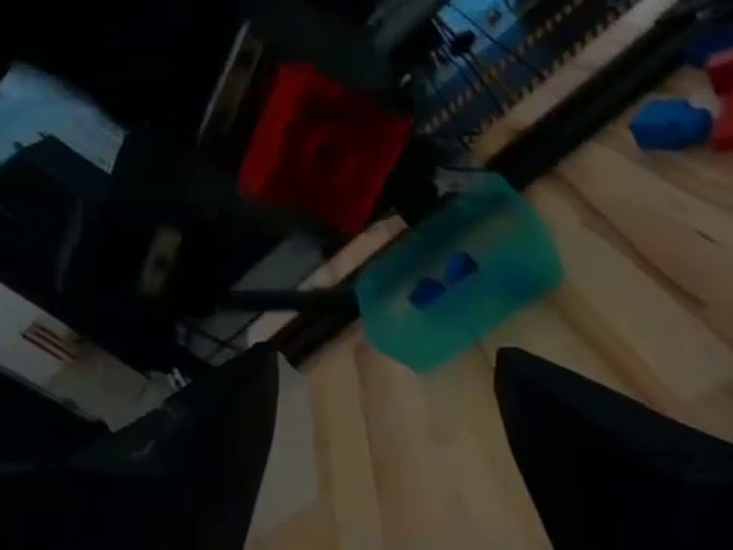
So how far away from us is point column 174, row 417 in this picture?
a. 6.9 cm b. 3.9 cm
a
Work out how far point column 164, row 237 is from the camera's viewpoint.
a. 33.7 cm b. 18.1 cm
b
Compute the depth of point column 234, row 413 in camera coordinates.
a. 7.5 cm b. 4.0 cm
a
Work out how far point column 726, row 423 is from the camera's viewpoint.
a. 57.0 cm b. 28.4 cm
b
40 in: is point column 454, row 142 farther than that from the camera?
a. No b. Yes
a
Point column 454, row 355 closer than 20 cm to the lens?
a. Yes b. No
b
